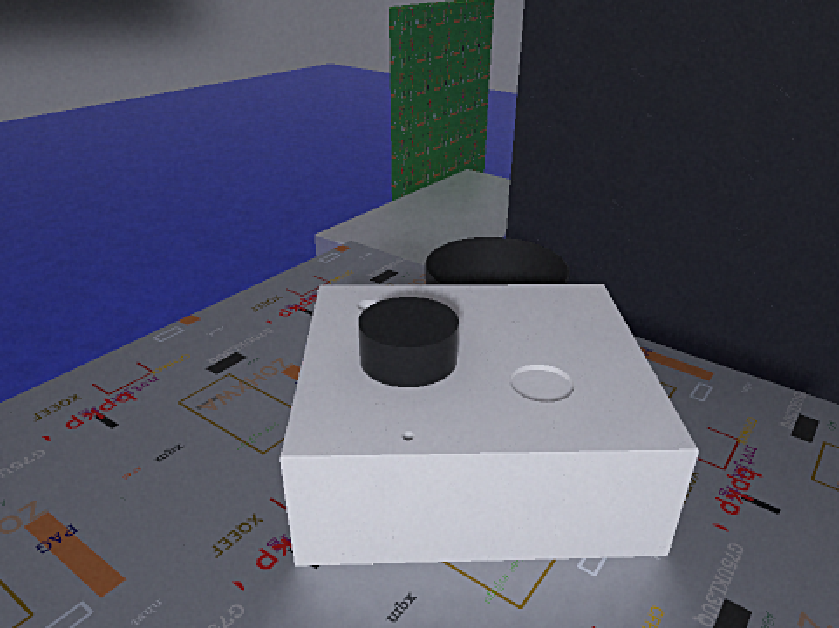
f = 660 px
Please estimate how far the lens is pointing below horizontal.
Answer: 30°
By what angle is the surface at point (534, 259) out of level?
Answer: 88°
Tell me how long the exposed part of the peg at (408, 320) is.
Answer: 2.3 centimeters
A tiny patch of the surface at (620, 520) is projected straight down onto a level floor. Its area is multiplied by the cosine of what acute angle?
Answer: 90°
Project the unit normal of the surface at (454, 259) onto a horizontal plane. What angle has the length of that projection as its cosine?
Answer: 2°
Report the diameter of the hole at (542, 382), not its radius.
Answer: 3.2 centimeters
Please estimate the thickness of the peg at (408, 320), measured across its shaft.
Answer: 5.0 centimeters
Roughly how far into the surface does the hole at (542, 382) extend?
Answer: 0.3 centimeters
